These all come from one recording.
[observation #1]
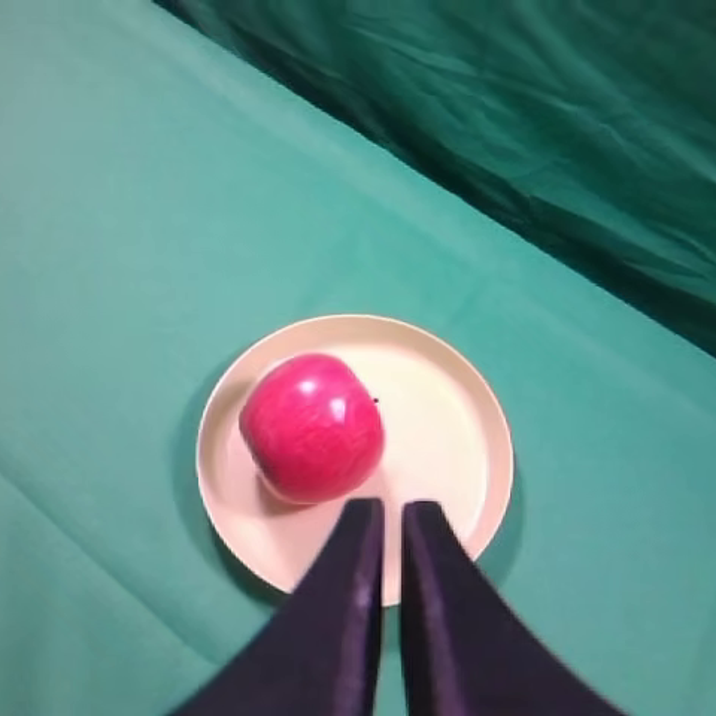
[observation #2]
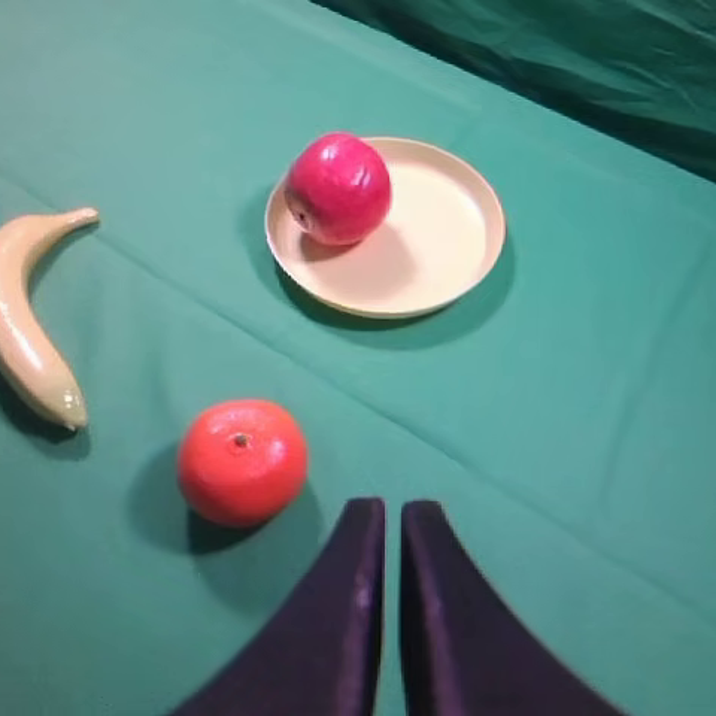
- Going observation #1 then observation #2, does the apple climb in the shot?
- yes
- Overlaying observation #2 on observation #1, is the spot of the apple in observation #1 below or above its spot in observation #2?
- below
